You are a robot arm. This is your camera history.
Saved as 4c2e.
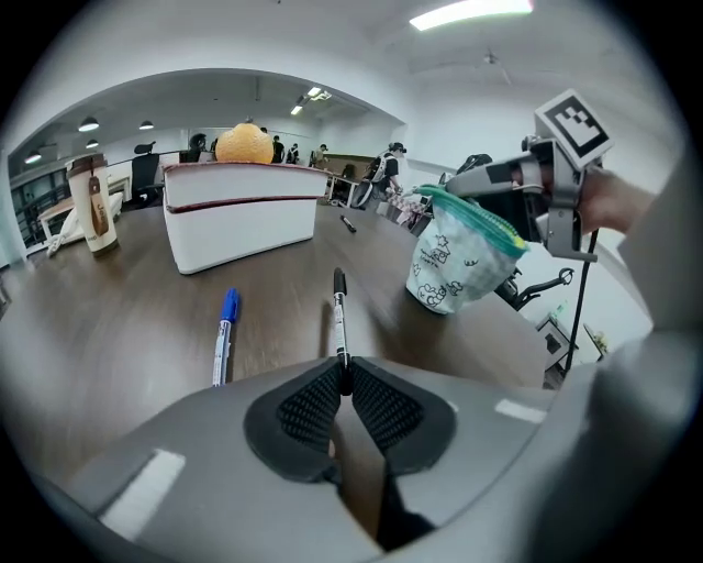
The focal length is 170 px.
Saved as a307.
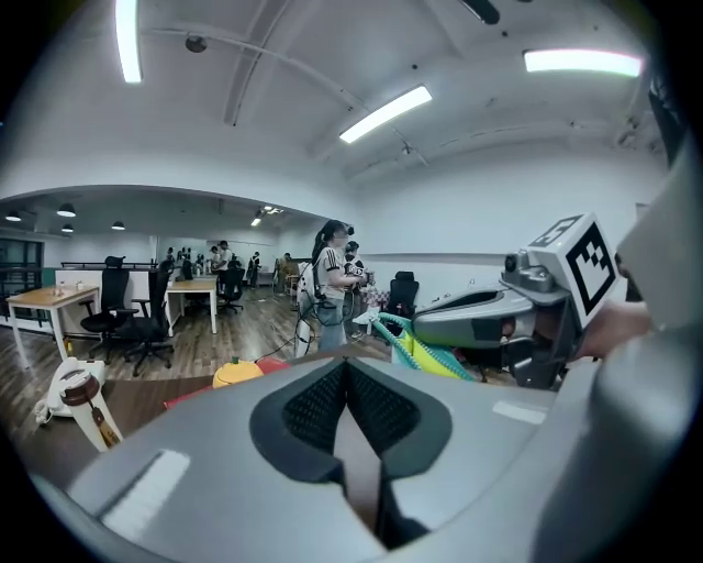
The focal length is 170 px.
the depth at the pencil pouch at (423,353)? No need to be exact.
About 0.14 metres from the camera.

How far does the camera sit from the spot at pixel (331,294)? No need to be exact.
It's about 1.37 metres away.

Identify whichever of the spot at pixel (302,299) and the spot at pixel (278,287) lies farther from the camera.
The spot at pixel (278,287) lies farther out.

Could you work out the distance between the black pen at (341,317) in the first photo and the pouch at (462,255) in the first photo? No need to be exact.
The distance is about 0.15 metres.

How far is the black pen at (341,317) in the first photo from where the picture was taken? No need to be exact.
Depth: 0.14 metres.

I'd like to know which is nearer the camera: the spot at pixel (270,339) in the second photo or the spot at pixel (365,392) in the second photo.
The spot at pixel (365,392) in the second photo is closer to the camera.

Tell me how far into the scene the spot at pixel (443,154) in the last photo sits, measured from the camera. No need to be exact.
It's 2.10 metres away.

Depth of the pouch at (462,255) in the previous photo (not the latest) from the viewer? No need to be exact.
That's 0.16 metres.

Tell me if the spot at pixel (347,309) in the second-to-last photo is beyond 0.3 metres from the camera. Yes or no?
no

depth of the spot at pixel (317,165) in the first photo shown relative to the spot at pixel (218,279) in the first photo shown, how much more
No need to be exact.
Just about 4.74 metres.

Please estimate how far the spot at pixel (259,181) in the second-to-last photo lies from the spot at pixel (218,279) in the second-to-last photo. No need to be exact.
Roughly 0.15 metres.

